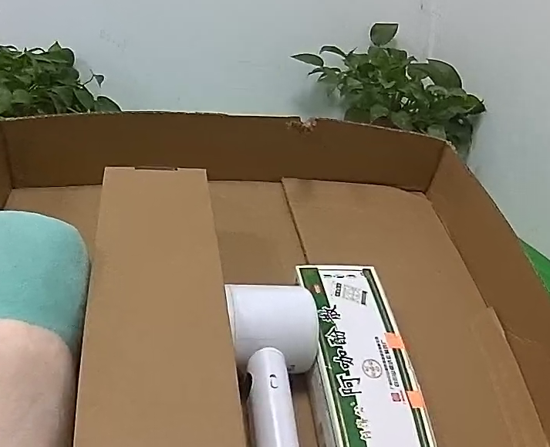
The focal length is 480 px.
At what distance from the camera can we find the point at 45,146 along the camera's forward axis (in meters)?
0.402

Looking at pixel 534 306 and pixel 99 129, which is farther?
pixel 99 129

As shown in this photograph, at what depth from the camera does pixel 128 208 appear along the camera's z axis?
310mm

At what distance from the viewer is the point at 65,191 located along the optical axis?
42.0cm

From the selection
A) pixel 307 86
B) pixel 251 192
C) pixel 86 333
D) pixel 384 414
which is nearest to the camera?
pixel 86 333

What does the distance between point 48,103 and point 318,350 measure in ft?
2.823

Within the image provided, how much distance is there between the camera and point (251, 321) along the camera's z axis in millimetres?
268

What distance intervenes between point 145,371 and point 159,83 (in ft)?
3.540

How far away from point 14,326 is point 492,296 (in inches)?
15.21

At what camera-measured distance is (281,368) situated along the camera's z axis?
0.261m

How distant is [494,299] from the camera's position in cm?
40.1

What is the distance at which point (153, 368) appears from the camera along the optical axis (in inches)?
8.48

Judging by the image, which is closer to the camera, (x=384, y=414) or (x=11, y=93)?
(x=384, y=414)

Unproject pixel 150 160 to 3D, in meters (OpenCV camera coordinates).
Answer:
(-0.113, -0.061, 0.436)

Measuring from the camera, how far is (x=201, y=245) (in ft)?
0.966

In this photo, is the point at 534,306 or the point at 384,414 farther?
the point at 534,306

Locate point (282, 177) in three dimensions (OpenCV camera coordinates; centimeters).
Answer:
(0.9, -4.6, 47.9)

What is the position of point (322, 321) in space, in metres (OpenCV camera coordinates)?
(0.030, 0.061, 0.297)

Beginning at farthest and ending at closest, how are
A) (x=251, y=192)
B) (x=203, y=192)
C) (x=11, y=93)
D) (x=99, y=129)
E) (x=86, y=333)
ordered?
1. (x=11, y=93)
2. (x=251, y=192)
3. (x=99, y=129)
4. (x=203, y=192)
5. (x=86, y=333)

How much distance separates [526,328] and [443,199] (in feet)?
0.583

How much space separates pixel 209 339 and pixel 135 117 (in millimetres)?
251

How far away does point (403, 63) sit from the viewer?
1095 mm

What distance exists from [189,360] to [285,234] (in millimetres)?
211
